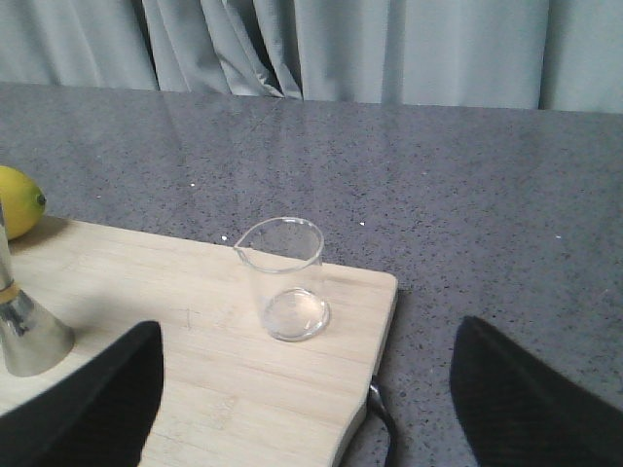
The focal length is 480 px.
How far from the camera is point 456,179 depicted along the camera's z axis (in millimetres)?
457

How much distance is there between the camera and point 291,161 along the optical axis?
0.51 m

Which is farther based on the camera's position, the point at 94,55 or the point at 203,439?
the point at 94,55

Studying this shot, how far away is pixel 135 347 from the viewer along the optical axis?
96mm

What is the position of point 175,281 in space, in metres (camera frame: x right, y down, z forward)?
(-0.101, 0.042, 0.344)

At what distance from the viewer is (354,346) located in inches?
11.18

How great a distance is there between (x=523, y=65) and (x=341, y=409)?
1.493 ft

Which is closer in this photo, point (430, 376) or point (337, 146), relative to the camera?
point (430, 376)

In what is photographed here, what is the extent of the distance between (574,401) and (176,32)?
2.191 feet

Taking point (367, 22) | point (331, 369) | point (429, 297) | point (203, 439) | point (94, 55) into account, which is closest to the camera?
point (203, 439)

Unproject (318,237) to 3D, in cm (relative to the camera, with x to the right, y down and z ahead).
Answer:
(0.2, 0.8, 27.4)

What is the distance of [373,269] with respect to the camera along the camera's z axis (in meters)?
0.36

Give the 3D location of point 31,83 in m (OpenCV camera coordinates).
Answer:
(-0.470, -0.232, 0.796)

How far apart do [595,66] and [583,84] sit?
0.02m

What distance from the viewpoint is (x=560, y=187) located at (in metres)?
0.43

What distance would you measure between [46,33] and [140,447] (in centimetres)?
82.1

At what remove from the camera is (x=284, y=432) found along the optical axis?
244mm

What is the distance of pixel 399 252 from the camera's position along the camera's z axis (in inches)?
14.83

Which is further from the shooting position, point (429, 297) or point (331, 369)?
point (429, 297)

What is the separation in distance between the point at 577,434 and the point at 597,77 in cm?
56.8

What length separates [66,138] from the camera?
60.6 centimetres

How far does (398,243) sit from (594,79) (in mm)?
332

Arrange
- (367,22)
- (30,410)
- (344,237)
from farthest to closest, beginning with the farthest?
(367,22)
(344,237)
(30,410)
